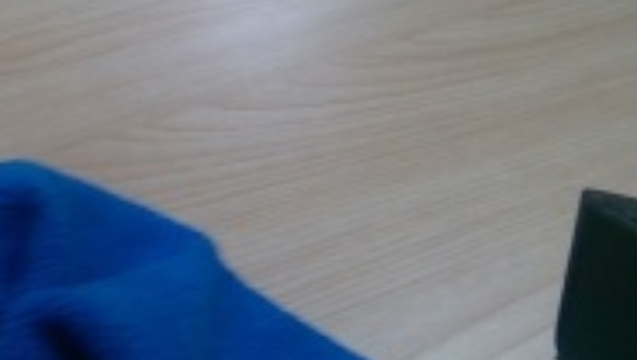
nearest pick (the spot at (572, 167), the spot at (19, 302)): the spot at (19, 302)
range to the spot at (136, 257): 179mm
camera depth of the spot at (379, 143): 253mm
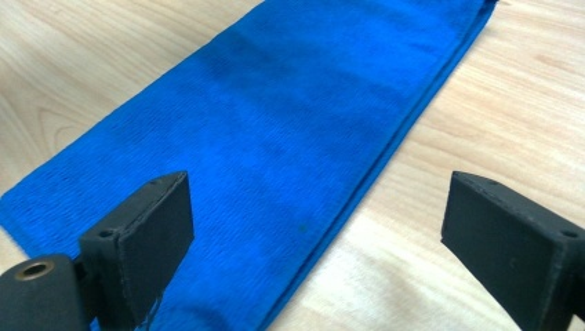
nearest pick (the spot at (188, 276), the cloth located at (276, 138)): the spot at (188, 276)
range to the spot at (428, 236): 138mm
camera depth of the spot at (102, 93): 210mm
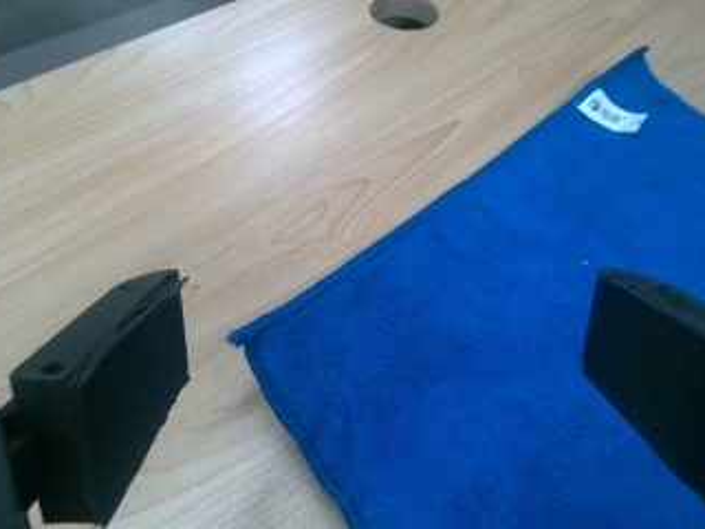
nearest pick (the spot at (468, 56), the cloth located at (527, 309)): the cloth located at (527, 309)
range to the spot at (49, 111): 260mm
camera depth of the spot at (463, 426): 174mm
